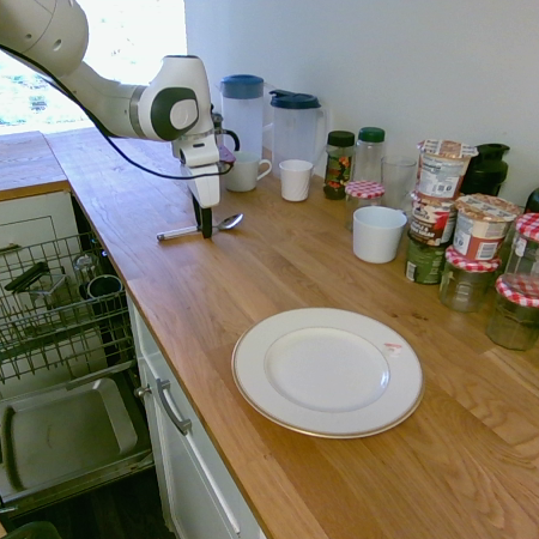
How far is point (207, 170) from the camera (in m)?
0.840
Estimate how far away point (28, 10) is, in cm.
51.2
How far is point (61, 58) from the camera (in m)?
0.574
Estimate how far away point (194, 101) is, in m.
0.785
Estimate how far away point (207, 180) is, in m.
0.842
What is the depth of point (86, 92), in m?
0.744
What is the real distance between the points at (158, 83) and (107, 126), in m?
0.124
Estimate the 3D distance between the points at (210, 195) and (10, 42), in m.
0.397
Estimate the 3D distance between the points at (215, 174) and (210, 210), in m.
0.097
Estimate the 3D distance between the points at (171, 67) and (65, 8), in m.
0.245
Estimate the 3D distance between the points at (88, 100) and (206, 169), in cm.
22.5
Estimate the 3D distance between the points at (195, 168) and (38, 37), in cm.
34.2
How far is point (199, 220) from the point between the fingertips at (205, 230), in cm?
3.4
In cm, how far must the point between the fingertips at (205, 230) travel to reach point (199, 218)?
3.6
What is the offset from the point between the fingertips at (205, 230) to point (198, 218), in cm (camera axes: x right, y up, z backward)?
-1.7, 2.8, -1.5
